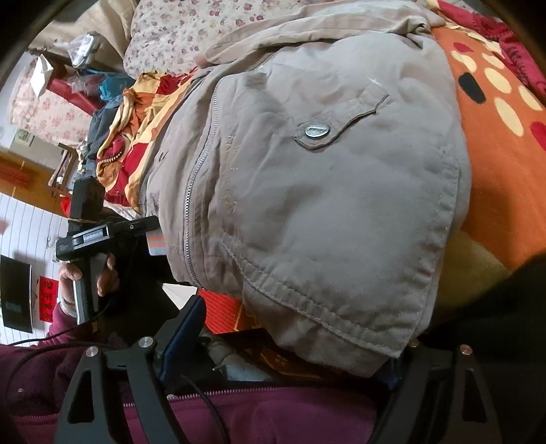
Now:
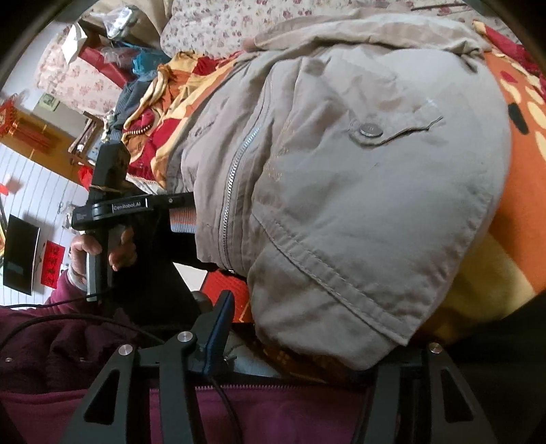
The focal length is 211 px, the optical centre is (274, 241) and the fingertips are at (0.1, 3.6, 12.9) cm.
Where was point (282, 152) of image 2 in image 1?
[231, 171]
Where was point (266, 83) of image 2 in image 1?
[212, 102]
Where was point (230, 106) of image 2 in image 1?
[182, 130]
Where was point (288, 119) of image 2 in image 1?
[229, 138]
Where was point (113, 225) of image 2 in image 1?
[95, 253]
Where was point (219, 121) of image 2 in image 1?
[173, 146]
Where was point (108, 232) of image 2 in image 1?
[89, 260]
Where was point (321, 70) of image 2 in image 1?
[263, 80]
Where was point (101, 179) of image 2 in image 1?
[77, 212]
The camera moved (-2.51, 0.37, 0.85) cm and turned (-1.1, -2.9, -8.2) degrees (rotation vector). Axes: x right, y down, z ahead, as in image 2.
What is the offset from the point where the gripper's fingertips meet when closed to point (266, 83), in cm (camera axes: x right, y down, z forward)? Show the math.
In image 1: (212, 102)
Lens distortion: too large to triangulate
Depth ~ 16.4 cm
Right of the camera ~ -0.8 cm
Down from the camera ~ -15.5 cm
From the fingertips = (right, down, depth) - fingertips = (-0.8, -15.5, 16.4) - (0.1, 3.6, 12.9) = (-0.9, -19.1, 3.5) cm
Between the fingers? no
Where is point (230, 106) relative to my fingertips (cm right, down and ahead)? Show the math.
In image 1: (182, 130)
Lens distortion: too large to triangulate
Depth ~ 17.2 cm
Right of the camera ~ -4.3 cm
Down from the camera ~ -13.2 cm
From the fingertips = (right, down, depth) - fingertips = (-4.3, -13.2, 17.2) - (0.1, 3.6, 12.9) = (-4.4, -16.8, 4.3) cm
Between the fingers? no
